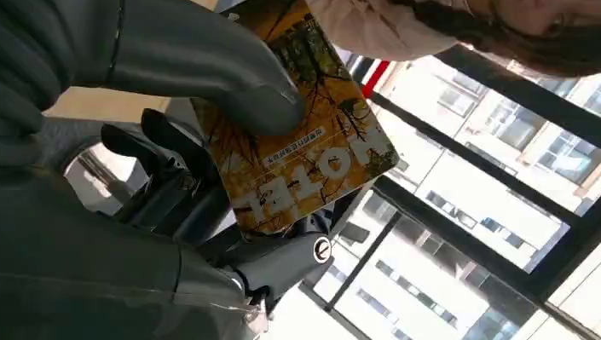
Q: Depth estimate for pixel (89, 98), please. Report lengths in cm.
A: 47.8
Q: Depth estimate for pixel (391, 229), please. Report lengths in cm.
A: 338.8
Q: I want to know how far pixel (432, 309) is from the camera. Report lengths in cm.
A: 326.1
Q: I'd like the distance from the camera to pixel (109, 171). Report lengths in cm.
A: 153.5
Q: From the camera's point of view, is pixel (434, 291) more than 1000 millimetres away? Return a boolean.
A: True
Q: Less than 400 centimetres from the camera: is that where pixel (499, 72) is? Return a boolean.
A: True
